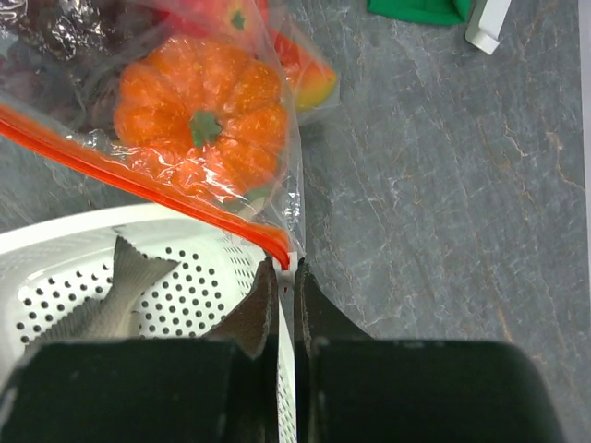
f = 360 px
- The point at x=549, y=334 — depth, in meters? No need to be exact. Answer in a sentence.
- Seen from the camera, the point at x=549, y=334 lies at a depth of 0.49m.
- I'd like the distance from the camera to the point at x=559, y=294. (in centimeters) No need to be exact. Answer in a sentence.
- The point at x=559, y=294 appears at a camera distance of 49cm.
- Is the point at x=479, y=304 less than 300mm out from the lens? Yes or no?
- no
